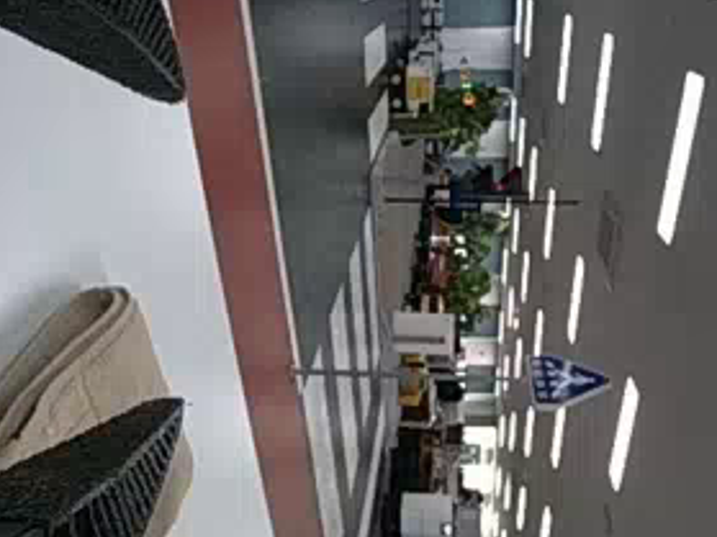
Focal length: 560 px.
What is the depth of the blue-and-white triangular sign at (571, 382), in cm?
327.6
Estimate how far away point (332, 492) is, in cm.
486.1
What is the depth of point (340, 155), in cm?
522.5
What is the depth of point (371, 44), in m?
6.805
